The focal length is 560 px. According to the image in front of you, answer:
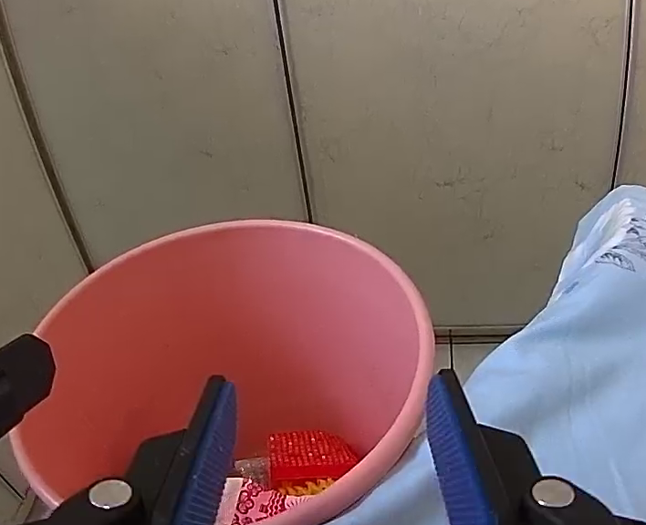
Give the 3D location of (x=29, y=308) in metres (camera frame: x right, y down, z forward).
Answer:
(-0.407, 0.067, 0.705)

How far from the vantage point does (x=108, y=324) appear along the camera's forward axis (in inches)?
13.24

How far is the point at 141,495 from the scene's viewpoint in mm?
79

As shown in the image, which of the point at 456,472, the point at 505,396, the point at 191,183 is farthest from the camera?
the point at 191,183

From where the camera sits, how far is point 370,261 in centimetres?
31.3

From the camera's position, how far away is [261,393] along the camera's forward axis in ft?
1.363

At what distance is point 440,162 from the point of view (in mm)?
658

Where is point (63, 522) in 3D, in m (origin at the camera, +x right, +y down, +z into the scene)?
(-0.038, 0.039, 0.070)

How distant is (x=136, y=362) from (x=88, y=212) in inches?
19.74

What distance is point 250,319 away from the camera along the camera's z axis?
38.2 cm

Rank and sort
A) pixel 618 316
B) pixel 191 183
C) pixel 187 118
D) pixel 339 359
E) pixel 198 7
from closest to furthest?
pixel 618 316 → pixel 339 359 → pixel 198 7 → pixel 187 118 → pixel 191 183

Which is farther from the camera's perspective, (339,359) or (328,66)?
(328,66)

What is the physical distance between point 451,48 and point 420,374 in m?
0.444

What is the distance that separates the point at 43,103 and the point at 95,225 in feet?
0.672

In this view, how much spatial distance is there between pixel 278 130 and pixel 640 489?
56.6 cm

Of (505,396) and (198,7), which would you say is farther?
(198,7)

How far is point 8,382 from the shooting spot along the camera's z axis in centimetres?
11.9

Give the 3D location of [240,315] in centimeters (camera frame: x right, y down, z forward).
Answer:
(-5.6, 3.6, 38.0)

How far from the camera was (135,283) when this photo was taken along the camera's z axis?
1.139 ft

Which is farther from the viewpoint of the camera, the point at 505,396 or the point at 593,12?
the point at 593,12

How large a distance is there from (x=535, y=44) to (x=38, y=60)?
2.006 feet

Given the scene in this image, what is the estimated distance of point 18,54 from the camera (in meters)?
0.632

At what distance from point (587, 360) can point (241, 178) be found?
546 mm
